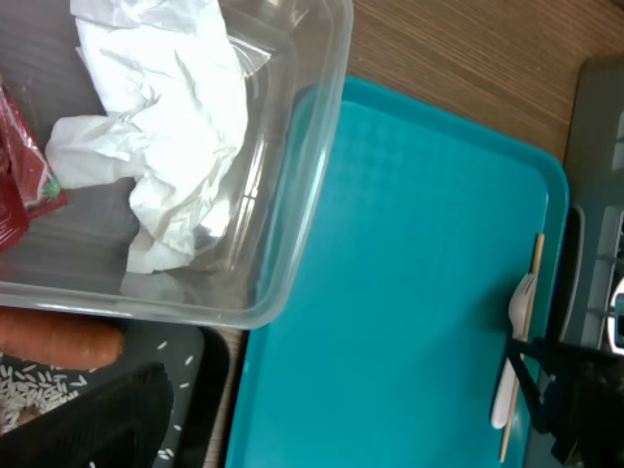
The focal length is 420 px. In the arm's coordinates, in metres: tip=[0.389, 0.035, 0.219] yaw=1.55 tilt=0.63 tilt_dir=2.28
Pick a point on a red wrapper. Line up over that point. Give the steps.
Red wrapper: pixel (9, 193)
Spot straight below the gripper: (216, 267)
Gap right in the picture: about -0.105 m
Gap up in the picture: about 0.047 m
Picture right, in the arm's axes = (cos(yaw), sin(yaw)) = (cos(1.55), sin(1.55)) = (0.021, 1.000)
Picture up, in the arm's axes = (-sin(yaw), cos(yaw)) = (-1.000, 0.021)
Move = gap right * picture right + gap up * picture up = -0.105 * (0.021, 1.000) + 0.047 * (-1.000, 0.021) = (-0.049, -0.104) m
New position = tip + move = (0.389, 0.035) + (-0.049, -0.104) = (0.340, -0.069) m
Length of the move = sqrt((-0.049)^2 + (-0.104)^2) = 0.115 m
Lined up already (within 0.02 m)? 0.115 >= 0.02, so no
